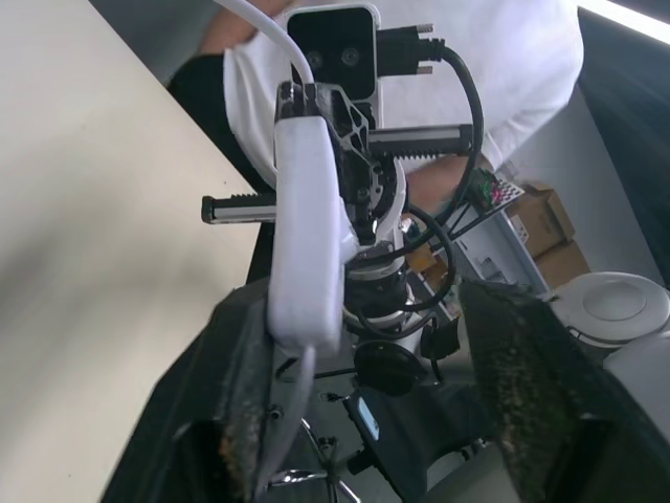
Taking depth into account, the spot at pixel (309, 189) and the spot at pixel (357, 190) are 8 cm apart.
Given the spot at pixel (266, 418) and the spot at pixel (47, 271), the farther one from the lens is the spot at pixel (47, 271).
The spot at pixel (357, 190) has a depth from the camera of 16 cm.
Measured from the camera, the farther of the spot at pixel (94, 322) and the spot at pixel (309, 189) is the spot at pixel (94, 322).
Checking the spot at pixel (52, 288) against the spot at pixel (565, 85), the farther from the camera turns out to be the spot at pixel (565, 85).
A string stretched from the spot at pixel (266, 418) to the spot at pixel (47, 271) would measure 26 cm.
